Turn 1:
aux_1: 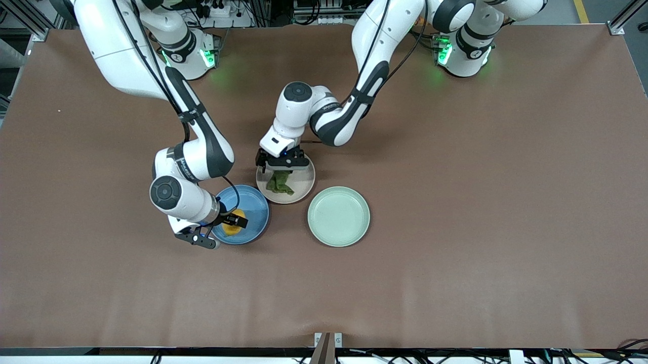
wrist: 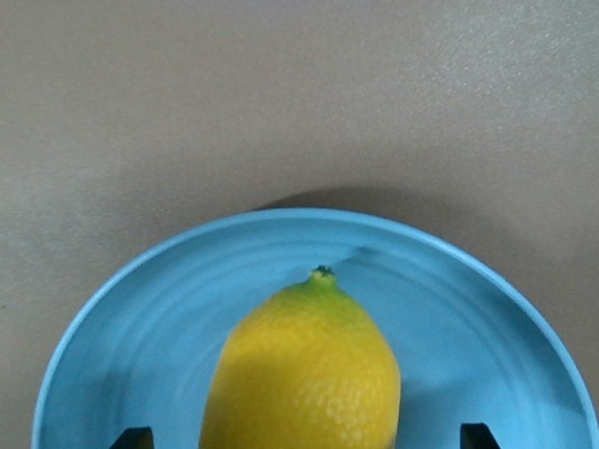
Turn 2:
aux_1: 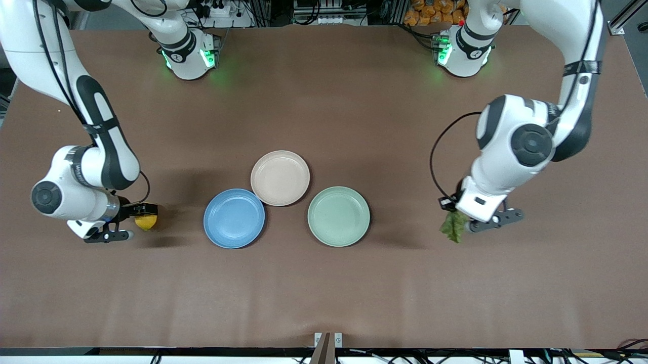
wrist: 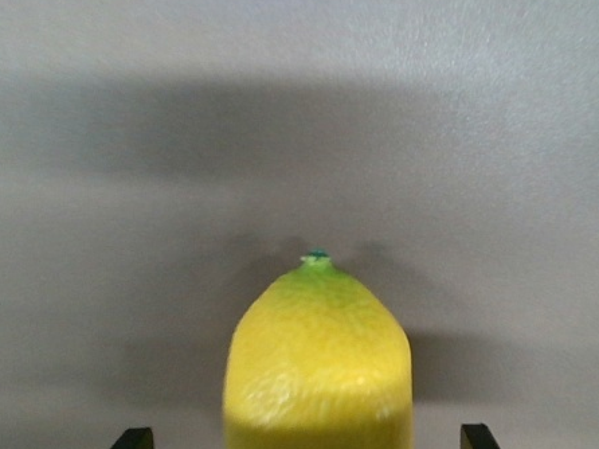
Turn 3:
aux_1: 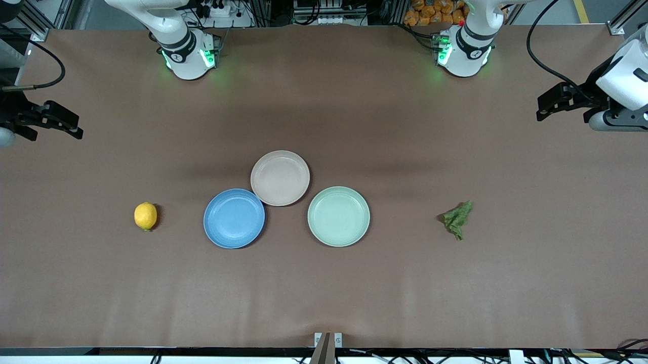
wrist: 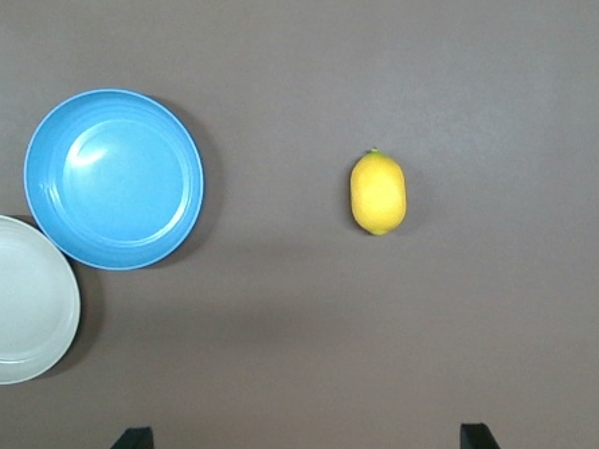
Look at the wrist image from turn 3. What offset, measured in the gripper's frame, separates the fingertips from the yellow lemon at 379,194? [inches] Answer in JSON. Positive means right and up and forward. {"right_in": 2.0, "up_in": 2.6, "forward_in": 14.8}
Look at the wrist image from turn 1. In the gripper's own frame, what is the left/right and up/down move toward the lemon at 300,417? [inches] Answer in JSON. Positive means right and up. {"right_in": 0.0, "up_in": 0.7}
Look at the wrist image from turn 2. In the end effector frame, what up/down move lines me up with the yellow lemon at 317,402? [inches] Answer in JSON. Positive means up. {"up_in": 0.9}
